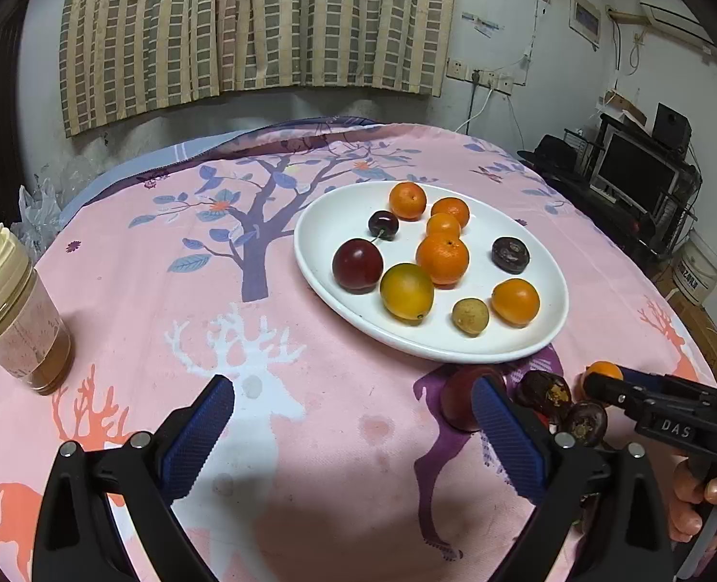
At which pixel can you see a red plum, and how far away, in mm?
[357,265], 214 mm

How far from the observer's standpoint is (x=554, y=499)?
1.66 inches

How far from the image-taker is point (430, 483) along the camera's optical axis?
0.451 feet

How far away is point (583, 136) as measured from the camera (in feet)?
3.264

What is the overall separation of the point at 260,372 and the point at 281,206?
221mm

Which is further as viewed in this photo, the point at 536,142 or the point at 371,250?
the point at 536,142

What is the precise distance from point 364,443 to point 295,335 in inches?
3.51

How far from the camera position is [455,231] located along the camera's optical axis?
27.7 centimetres

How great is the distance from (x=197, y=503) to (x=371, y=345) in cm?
15.3

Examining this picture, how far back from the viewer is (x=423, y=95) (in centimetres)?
96.1

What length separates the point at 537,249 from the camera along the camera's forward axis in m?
0.279

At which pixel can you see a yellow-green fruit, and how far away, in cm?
[407, 293], 19.7 cm

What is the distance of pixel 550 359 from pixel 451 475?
13.4 cm

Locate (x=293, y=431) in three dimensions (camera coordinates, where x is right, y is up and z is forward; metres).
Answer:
(-0.038, -0.082, 0.156)

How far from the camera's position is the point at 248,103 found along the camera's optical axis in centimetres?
84.6

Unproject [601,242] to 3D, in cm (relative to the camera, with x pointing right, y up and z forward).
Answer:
(40.1, 8.1, 36.1)

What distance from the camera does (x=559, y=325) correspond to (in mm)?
187

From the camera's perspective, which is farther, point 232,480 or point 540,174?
point 540,174

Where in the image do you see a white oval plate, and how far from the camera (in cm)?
[327,221], 28.4 cm

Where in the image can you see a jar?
[17,327]

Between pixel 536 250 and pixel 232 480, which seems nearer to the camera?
pixel 232 480

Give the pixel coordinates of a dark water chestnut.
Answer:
[510, 254]
